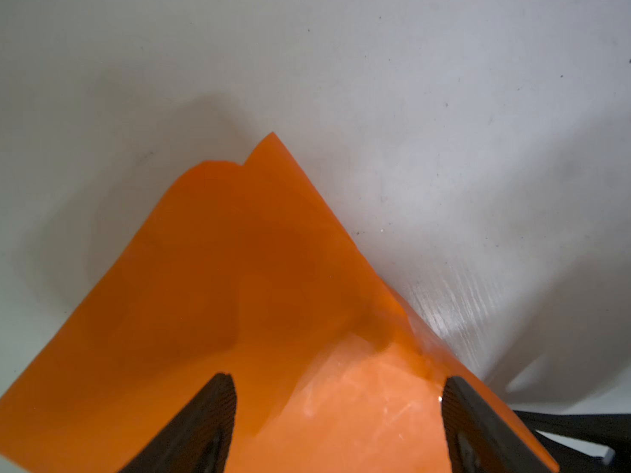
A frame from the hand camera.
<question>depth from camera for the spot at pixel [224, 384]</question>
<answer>92 millimetres</answer>
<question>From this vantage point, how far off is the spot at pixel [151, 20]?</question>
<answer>165 millimetres</answer>
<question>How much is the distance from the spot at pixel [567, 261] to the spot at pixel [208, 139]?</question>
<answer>258 millimetres</answer>
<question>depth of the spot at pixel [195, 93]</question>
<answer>171 millimetres</answer>
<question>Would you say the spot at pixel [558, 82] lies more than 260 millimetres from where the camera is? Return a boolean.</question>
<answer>False</answer>
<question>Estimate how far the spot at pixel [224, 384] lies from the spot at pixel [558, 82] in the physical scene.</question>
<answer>250 millimetres</answer>
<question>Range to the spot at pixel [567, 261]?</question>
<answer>194 millimetres</answer>
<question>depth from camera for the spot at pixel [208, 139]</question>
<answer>175 millimetres</answer>
